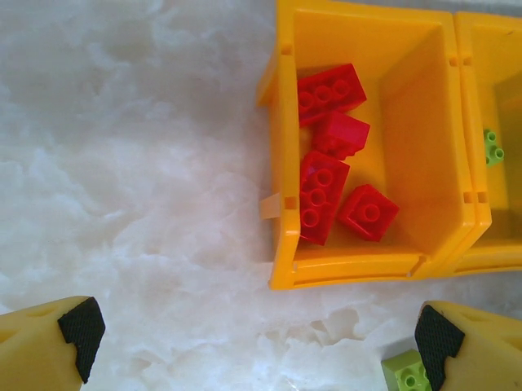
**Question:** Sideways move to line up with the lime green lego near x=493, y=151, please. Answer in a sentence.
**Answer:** Measured sideways from the fingers, the position of the lime green lego near x=493, y=151 is 20.5 centimetres right.

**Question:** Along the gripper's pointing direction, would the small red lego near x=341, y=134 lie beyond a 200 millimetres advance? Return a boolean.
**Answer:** false

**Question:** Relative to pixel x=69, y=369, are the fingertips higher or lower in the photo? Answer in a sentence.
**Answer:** In the photo, the fingertips appear higher than pixel x=69, y=369.

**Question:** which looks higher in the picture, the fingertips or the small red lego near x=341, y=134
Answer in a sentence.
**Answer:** In the picture, the small red lego near x=341, y=134 appears higher than the fingertips.

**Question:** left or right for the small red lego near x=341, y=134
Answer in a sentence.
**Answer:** For alignment with the small red lego near x=341, y=134, the direction of travel is right.

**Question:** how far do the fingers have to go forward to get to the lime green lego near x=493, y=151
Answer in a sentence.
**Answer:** In the gripper's forward direction, the gap from the tips to the lime green lego near x=493, y=151 measures 19.9 centimetres.

